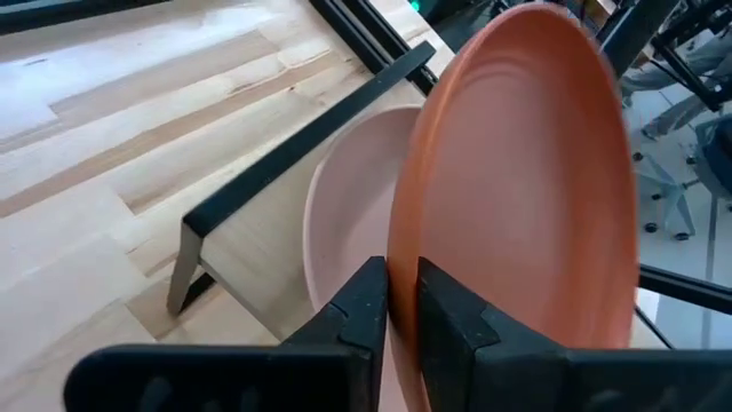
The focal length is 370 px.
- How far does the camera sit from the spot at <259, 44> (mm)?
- Roughly 417 mm.
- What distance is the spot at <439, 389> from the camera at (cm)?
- That's 7.6 cm.
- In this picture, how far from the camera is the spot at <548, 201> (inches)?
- Depth: 7.2 in.
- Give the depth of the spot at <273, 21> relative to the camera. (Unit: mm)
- Its depth is about 443 mm.
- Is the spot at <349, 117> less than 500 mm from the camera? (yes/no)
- yes
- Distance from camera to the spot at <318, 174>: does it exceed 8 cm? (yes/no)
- yes
